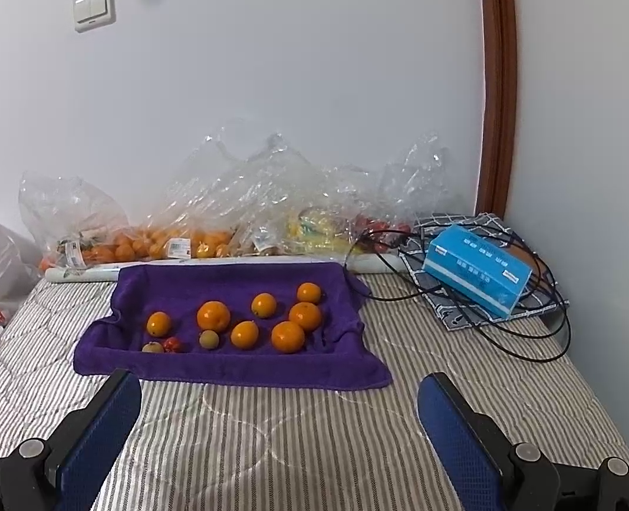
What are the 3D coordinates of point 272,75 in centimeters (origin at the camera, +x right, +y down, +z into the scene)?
(-7.1, -33.2, 60.8)

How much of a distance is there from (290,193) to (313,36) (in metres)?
0.301

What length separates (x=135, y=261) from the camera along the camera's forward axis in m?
0.592

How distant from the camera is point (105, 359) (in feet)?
1.264

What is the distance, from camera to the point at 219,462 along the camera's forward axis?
30.3 cm

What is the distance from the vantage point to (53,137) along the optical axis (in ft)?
1.929

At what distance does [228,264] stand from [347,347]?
0.829 ft

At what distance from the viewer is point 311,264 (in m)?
0.563

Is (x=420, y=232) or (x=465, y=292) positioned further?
(x=420, y=232)

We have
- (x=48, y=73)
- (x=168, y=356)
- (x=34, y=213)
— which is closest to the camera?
(x=168, y=356)

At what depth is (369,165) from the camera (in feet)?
2.331

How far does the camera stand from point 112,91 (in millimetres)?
573

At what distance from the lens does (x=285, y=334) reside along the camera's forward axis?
0.431 m

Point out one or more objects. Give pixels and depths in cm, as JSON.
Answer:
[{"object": "small greenish-brown fruit", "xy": [208, 339], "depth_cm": 43.5}, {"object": "blue rectangular box", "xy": [476, 273], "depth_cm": 48.2}, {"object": "small yellowish fruit", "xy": [152, 347], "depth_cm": 40.6}, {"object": "purple terry towel", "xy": [226, 373], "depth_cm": 39.1}, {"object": "white wall", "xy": [273, 79], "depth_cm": 61.3}, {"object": "grey-striped quilted mattress", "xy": [273, 462], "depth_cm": 30.6}]

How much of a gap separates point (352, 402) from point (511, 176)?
0.595m

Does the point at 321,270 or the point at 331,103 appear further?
the point at 331,103

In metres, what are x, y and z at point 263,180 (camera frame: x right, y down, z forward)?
(-0.092, -0.138, 0.649)

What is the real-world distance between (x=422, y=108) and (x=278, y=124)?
290 mm
